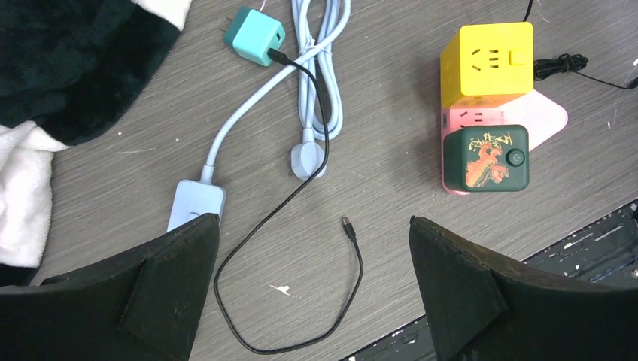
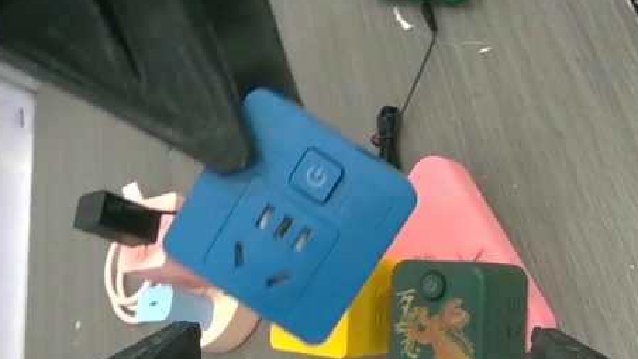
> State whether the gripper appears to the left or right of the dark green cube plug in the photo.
Left
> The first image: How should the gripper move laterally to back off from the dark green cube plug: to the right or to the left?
Left
